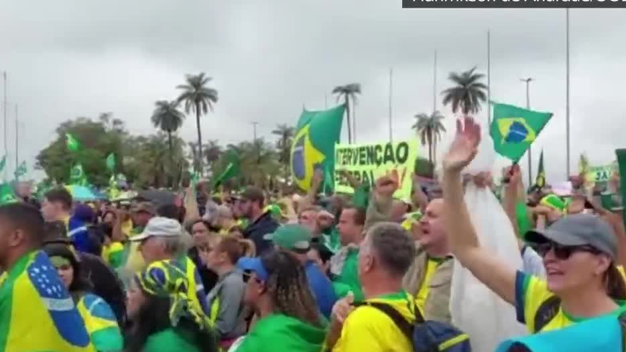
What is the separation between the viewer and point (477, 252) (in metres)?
3.93

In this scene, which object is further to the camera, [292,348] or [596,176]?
[596,176]

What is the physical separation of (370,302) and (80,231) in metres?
5.37

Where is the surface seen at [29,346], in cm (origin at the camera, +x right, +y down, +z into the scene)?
(-123, 74, 414)

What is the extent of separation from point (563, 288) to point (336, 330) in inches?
44.5

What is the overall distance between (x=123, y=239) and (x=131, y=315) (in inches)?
241

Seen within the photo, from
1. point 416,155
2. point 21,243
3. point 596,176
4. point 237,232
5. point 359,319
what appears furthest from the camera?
point 596,176

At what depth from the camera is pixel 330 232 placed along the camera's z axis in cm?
927

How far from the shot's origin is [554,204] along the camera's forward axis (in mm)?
9985

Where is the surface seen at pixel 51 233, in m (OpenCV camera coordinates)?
(-1.61, 0.36, 5.89)

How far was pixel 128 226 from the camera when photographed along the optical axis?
38.7 feet

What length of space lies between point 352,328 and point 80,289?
7.09ft

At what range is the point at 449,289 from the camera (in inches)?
190

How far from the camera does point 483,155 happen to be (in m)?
4.33

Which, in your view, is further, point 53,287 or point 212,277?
point 212,277

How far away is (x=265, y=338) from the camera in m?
4.15

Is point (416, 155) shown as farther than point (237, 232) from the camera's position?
Yes

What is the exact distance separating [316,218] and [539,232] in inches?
221

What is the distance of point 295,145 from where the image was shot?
44.4 feet

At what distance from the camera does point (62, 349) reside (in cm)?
423

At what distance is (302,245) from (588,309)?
2952mm

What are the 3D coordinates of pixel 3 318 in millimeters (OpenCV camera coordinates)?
(-1342, 617, 4150)

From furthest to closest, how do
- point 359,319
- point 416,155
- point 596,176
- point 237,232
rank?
1. point 596,176
2. point 416,155
3. point 237,232
4. point 359,319
